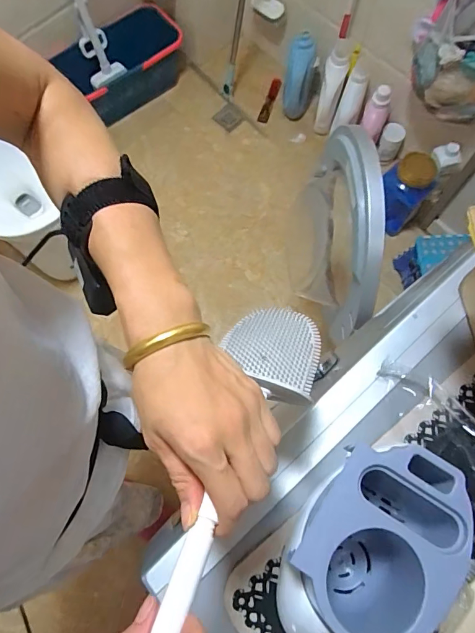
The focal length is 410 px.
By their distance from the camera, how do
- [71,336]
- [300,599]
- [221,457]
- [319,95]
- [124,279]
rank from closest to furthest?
1. [221,457]
2. [124,279]
3. [300,599]
4. [71,336]
5. [319,95]

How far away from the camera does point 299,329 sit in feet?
1.10

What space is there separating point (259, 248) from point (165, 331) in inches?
53.08

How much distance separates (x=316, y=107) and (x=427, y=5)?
494 millimetres

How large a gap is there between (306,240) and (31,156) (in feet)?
4.20

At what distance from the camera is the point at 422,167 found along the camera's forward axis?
142.7 centimetres

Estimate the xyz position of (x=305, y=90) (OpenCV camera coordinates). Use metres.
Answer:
(0.263, -0.872, 1.738)

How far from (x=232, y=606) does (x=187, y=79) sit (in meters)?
1.90

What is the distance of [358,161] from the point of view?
79.1cm

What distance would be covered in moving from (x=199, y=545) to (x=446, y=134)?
1590 millimetres

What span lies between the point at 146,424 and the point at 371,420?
266 millimetres

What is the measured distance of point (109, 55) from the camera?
1582mm

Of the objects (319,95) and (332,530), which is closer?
(332,530)

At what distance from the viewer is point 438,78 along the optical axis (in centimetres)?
124.7

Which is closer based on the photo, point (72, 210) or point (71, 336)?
point (72, 210)

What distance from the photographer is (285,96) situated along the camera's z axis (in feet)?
5.91

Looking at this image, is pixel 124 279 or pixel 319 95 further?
pixel 319 95

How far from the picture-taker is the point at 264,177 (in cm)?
165.8

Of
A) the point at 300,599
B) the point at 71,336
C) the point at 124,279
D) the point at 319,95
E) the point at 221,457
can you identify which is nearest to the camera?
the point at 221,457

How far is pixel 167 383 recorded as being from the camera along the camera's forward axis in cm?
25.1

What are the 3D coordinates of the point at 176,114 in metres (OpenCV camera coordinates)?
(-0.247, -0.785, 1.741)

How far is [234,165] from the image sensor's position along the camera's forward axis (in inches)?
66.02

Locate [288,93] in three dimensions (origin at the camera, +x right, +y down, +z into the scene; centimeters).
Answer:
(20.4, -87.8, 177.6)
